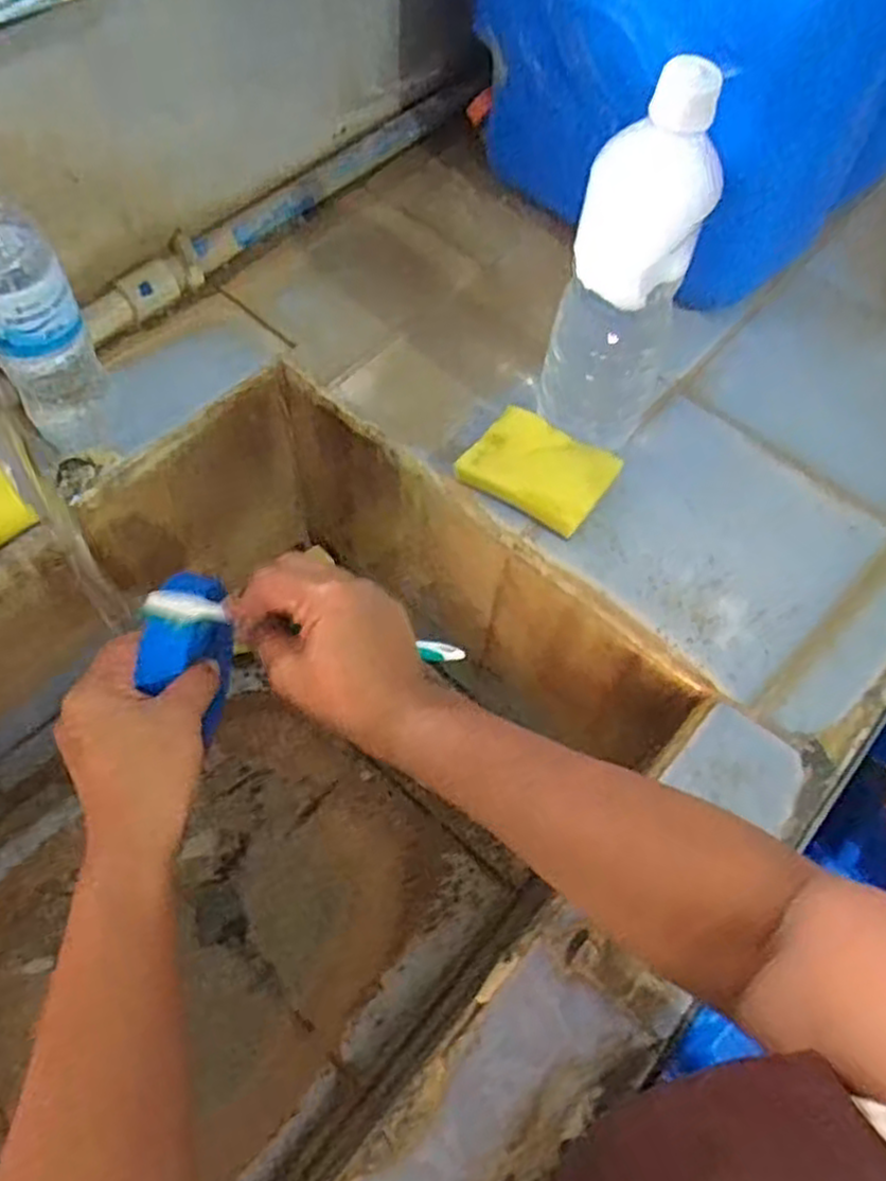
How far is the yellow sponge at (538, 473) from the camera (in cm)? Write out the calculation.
Edge pixels: (480, 438), (599, 503)
Physical span ≈ 9.9 cm
Span in pixels = √((599 - 480)² + (503 - 438)²) = 136 px
Focal length ≈ 790 px
Depth = focal length · physical span / span in pixels = 790 · 9.9 / 136 = 57.5 cm
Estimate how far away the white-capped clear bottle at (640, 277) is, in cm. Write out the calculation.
Edge pixels: (696, 56), (576, 439)
Physical span ≈ 25.7 cm
Span in pixels = √((696 - 576)² + (439 - 56)²) = 401 px
Depth = focal length · physical span / span in pixels = 790 · 25.7 / 401 = 50.6 cm
